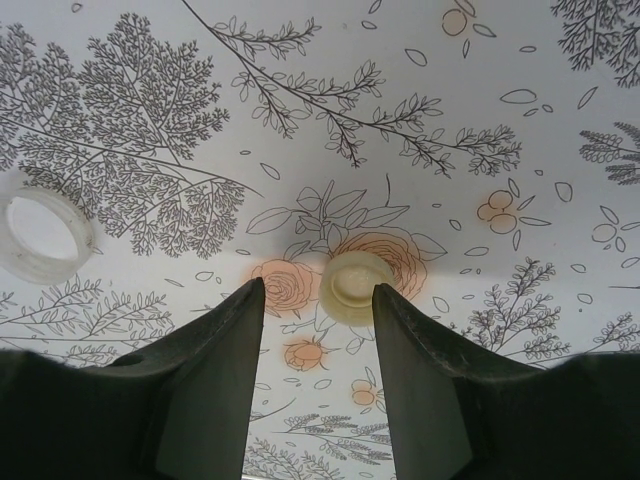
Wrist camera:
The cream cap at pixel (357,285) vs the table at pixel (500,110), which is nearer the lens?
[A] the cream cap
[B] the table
B

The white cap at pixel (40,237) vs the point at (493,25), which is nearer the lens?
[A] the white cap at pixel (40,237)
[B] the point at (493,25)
B

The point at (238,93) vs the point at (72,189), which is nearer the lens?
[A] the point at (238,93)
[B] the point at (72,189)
A

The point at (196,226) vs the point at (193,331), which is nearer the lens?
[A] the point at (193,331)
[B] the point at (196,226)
A

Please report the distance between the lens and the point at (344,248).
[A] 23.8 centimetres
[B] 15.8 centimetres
B

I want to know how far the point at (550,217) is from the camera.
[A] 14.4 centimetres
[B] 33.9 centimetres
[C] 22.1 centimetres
A

